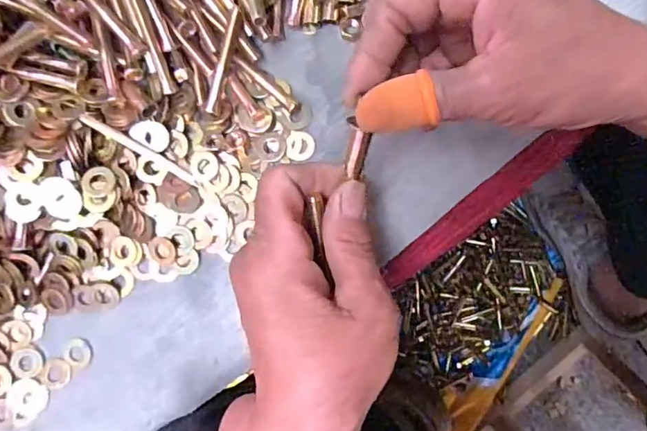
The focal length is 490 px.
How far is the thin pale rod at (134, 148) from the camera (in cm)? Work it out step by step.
Opposite edges: (79, 115), (200, 183)
Real size: about 7.5 cm
Size in pixels = sqrt((200 - 79)^2 + (183 - 115)^2) = 139 px
Depth = focal length * real size / size in pixels = 490 * 7.5 / 139 = 26.4 cm
